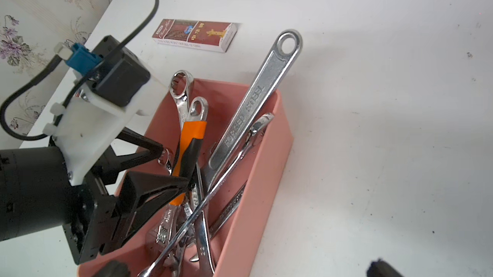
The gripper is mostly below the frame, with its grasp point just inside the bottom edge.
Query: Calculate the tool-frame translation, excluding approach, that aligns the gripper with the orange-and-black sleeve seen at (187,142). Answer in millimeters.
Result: You'd move 61 mm left and 55 mm down.
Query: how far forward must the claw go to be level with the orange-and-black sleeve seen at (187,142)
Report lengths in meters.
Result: Around 0.191 m to go.
